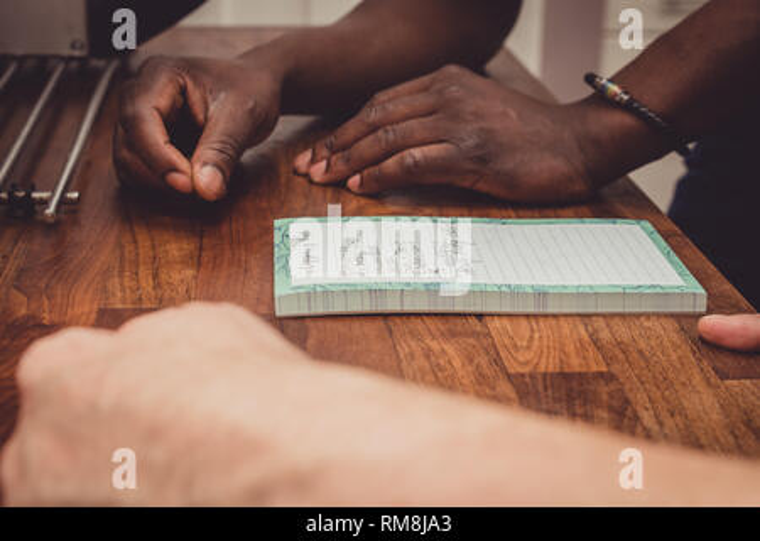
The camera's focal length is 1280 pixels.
Input: From this vantage point, how far off is the black beaded bracelet located at <635, 109>?
1. 46.0 centimetres
2. 69.5 centimetres
Output: 2
Input: Which would be longer on a tape measure, the notepad located at <477, 267> or the black beaded bracelet located at <635, 109>?
1. the black beaded bracelet
2. the notepad
Output: 2
Input: Tell me the distance from the viewpoint to the notepad located at <477, 267>.
1. 58.9 centimetres
2. 102.8 centimetres
Output: 1
Input: From the notepad located at <477, 267>, how far is the black beaded bracelet located at <635, 109>?
1. 16.6 centimetres
2. 8.3 centimetres
Output: 1
